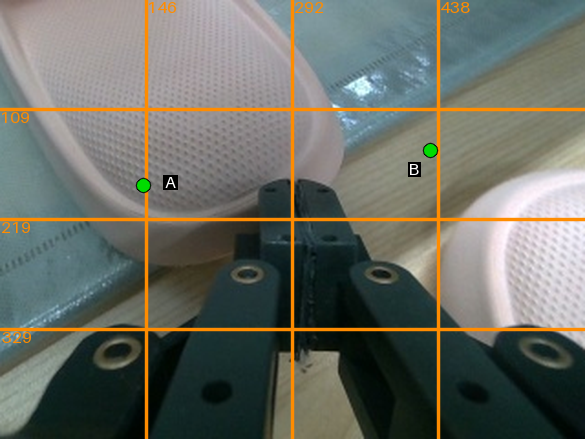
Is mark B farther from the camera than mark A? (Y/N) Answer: Y
